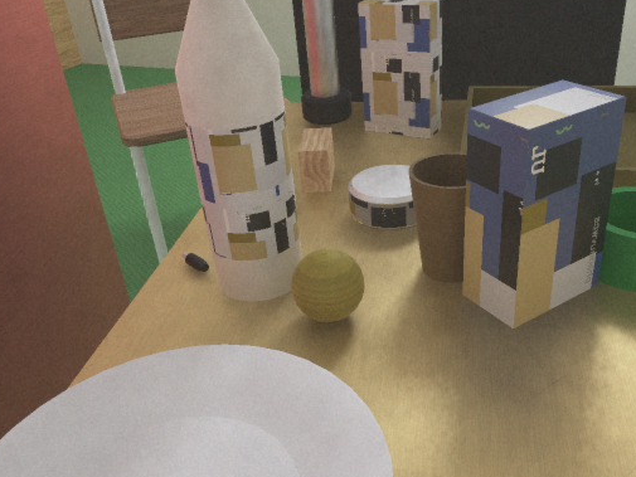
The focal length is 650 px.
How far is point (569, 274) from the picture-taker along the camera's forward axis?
48.7 centimetres

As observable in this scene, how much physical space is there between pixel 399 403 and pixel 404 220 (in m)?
0.230

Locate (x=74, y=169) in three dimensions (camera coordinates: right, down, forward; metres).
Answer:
(-0.399, -0.114, 1.084)

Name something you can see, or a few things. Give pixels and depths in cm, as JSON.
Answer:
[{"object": "cup", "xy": [440, 213], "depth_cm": 49.8}, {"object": "box", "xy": [538, 196], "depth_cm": 42.9}, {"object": "can", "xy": [382, 198], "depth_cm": 60.6}]

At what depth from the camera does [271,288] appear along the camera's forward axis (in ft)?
1.759

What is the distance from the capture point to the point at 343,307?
479mm

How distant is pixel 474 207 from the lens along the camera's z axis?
47.0 cm

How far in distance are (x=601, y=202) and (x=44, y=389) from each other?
34.37 inches

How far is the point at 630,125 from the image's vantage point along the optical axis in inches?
31.14

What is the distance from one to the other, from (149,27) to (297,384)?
1651mm

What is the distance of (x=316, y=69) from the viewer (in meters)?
0.867

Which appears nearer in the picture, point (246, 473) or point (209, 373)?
point (246, 473)

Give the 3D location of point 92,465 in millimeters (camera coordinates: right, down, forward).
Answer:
(-137, 138, 398)

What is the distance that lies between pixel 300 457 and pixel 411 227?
295 millimetres

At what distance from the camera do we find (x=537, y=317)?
0.486 m

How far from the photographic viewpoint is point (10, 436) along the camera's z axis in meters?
0.403

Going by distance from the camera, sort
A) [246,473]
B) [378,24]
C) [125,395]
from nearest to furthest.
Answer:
1. [246,473]
2. [125,395]
3. [378,24]
